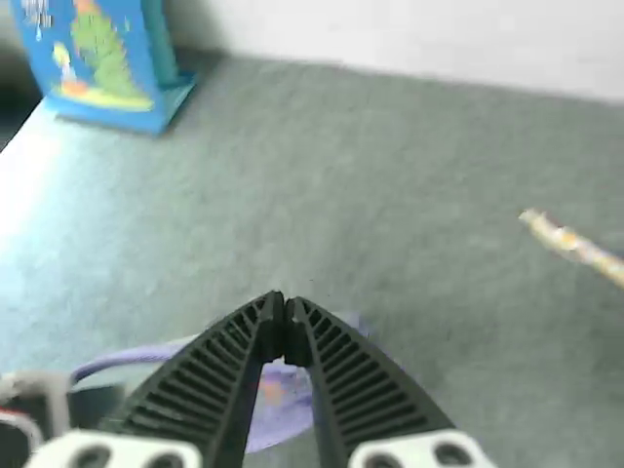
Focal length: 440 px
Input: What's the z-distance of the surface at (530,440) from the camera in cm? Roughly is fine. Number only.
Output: 30
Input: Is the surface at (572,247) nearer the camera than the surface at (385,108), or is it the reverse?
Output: surface at (572,247)
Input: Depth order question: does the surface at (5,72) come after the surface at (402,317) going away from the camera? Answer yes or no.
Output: Yes.
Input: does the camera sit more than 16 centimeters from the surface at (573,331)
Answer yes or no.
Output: Yes.
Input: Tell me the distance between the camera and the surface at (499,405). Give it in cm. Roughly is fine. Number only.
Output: 31
